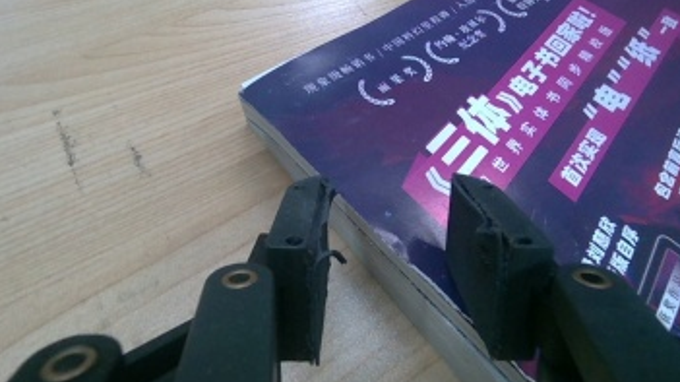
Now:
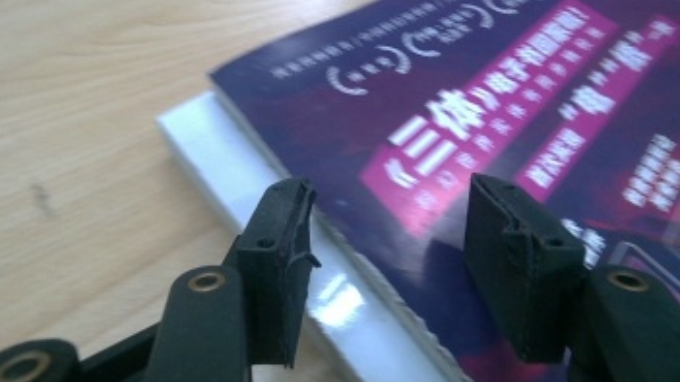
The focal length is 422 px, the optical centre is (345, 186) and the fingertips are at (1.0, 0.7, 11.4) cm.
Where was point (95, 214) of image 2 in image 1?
[184, 173]
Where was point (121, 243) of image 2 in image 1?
[208, 198]
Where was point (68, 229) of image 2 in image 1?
[162, 185]
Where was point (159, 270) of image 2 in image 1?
[243, 222]
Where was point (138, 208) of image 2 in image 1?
[221, 169]
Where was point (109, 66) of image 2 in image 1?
[188, 45]
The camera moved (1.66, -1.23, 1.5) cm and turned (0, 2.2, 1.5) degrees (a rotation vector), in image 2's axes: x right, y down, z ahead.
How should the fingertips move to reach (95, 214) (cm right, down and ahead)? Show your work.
Same point in image 1: (184, 173)
Lens distortion: small
Without the rotation = (184, 173) rotated by (0, -2.2, -1.5) degrees = (165, 177)
Disparity in x = 165 - 95 = 70 px
Pixels from centre = 165 - 345 = -180 px
Depth = (focal length × move right - pixels from centre × move ahead) / disparity = (422 × 1.66 - (-180) × 1.5) / 70 = (700.52 - (-270)) / 70 = 970.52 / 70 = 13.9 cm
Right of the camera = (x - centre x) × depth / focal length = (95 - 345) × 13.9 / 422 = -8.2 cm
Down from the camera = (y - centre y) × depth / focal length = (214 - 186) × 13.9 / 422 = 0.9 cm
From the fingertips = (right, down, depth) - fingertips = (-8.2, 0.9, 13.9) - (1.0, 0.7, 11.4) = (-9.2, 0.2, 2.5) cm
Is that point where the fingertips would close? no
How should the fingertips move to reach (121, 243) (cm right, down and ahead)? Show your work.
Same point in image 1: (208, 198)
Lens distortion: small
Without the rotation = (208, 198) rotated by (0, -2.2, -1.5) degrees = (190, 202)
Disparity in x = 190 - 121 = 69 px
Pixels from centre = 190 - 345 = -155 px
Depth = (focal length × move right - pixels from centre × move ahead) / disparity = (422 × 1.66 - (-155) × 1.5) / 69 = (700.52 - (-232.5)) / 69 = 933.02 / 69 = 13.5 cm
Right of the camera = (x - centre x) × depth / focal length = (121 - 345) × 13.5 / 422 = -7.2 cm
Down from the camera = (y - centre y) × depth / focal length = (243 - 186) × 13.5 / 422 = 1.8 cm
From the fingertips = (right, down, depth) - fingertips = (-7.2, 1.8, 13.5) - (1.0, 0.7, 11.4) = (-8.2, 1.1, 2.1) cm
Is that point where the fingertips would close? no
